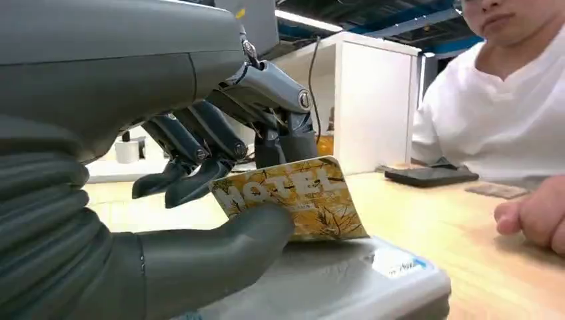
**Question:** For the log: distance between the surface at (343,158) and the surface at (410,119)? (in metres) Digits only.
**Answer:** 0.181

